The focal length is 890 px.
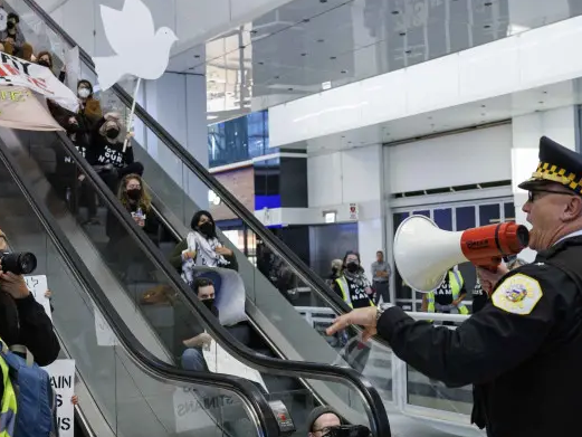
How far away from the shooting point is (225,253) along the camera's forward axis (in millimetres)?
8490

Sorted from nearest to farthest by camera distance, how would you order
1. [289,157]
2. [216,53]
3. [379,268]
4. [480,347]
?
[480,347] < [216,53] < [379,268] < [289,157]

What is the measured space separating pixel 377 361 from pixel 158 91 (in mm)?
6478

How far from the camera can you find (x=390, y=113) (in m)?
18.4

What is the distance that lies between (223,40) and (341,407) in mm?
6113

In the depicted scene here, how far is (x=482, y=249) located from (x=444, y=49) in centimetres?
935

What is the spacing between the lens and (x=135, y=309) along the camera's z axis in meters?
7.49

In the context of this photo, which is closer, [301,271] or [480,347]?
[480,347]

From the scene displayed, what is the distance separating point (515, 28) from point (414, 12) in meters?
2.24

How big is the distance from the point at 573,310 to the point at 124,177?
293 inches

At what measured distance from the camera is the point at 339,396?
6.40 m

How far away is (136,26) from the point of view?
24.7 feet

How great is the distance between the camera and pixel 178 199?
33.3 feet

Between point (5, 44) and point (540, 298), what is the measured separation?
985 cm

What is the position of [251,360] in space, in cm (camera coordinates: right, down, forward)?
(-27, 96, 602)

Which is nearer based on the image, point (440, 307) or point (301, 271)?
point (301, 271)

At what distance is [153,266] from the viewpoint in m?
7.42

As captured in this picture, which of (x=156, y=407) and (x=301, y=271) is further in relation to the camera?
(x=301, y=271)

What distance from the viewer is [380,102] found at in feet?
61.4

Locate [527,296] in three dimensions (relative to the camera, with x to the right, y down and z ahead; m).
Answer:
(0.66, 0.22, 2.53)

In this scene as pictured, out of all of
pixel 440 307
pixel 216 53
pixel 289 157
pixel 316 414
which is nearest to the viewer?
pixel 316 414

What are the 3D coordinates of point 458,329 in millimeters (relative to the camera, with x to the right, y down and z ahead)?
(470, 312, 2534)

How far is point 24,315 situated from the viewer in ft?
12.9
